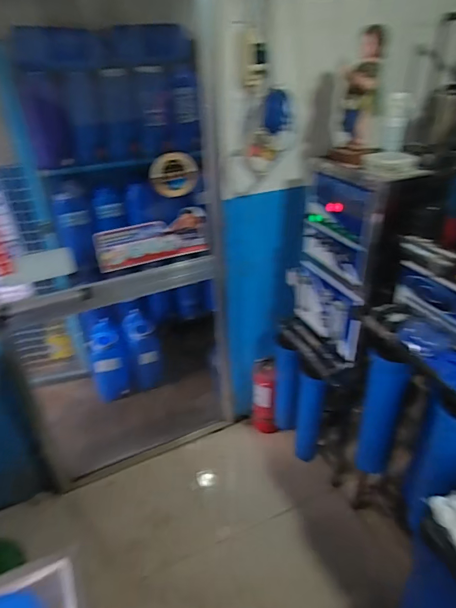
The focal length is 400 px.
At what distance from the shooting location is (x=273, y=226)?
1.612 m

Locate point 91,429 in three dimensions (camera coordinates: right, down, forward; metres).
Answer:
(-0.744, 0.683, 2.156)

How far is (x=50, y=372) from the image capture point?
2.271 m

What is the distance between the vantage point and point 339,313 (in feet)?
4.607

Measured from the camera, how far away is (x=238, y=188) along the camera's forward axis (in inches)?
56.86

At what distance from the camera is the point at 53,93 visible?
5.575ft

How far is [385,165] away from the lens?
1184 millimetres

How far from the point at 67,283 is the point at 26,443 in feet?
2.687

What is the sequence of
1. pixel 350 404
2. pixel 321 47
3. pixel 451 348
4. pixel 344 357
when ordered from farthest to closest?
pixel 350 404
pixel 344 357
pixel 321 47
pixel 451 348

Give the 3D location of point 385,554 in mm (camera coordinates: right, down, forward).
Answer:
(598, 950, 1505)

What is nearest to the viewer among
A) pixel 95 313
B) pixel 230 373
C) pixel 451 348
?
pixel 451 348

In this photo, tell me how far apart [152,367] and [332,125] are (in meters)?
1.503

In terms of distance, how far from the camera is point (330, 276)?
1.415 metres

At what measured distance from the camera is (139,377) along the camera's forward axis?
2.219 m

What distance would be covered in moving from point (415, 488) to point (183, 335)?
1.630 m

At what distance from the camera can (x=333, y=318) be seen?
1440 mm

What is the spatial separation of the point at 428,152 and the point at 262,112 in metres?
0.686

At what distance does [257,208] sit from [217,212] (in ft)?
0.508

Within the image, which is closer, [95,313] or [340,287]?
[340,287]

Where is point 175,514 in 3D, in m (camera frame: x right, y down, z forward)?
(-0.240, 0.955, 1.803)

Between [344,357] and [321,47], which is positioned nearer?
[321,47]

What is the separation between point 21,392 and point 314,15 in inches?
63.53

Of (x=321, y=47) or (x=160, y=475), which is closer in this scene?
(x=321, y=47)
